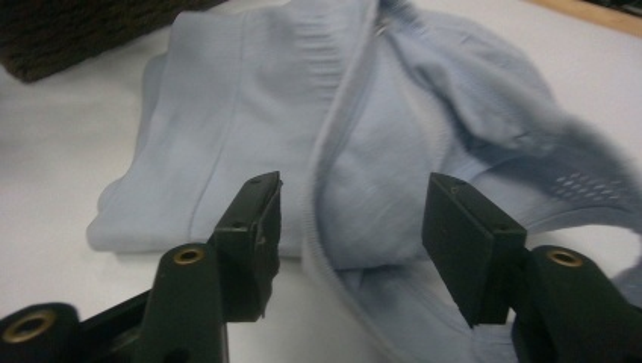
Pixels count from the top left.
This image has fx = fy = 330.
From where this photo was taken, how far away is point (52, 297)?
=> 16.6 cm
Compute the depth of point (191, 262) in camera coordinates.
=> 6.6 cm
Does point (79, 220) appear closer to the camera than point (274, 142) in this picture? Yes or no?
=> no
How far is point (79, 220) from point (191, 262)?
=> 17.1 cm
Tell me if point (345, 120) is farther away than point (612, 176). Yes or no?
=> yes
